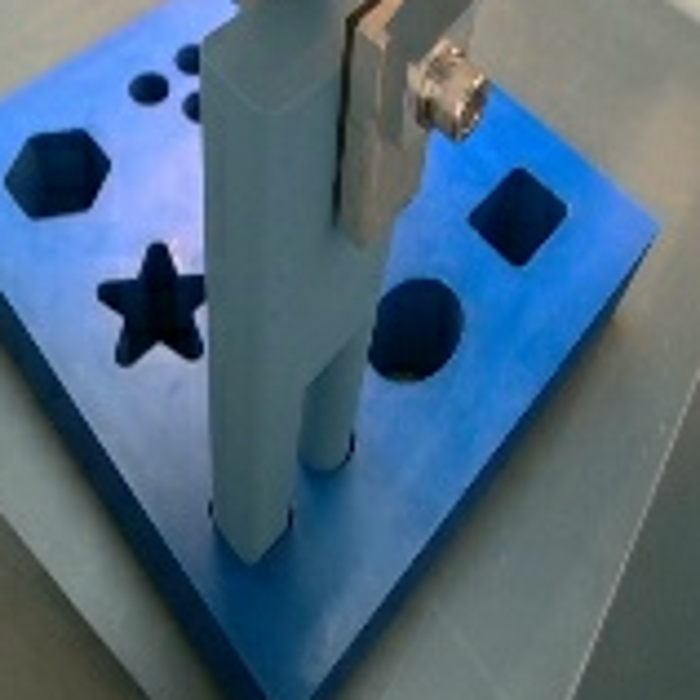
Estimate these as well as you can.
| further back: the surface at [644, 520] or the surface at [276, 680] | The surface at [644, 520] |
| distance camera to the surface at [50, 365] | 238 millimetres |
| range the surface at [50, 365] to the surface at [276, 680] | 113 millimetres |
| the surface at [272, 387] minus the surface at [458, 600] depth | -111 millimetres |
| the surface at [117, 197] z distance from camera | 276 millimetres |
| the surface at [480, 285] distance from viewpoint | 284 millimetres |
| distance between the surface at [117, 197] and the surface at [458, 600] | 181 millimetres |
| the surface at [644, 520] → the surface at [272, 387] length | 204 millimetres |
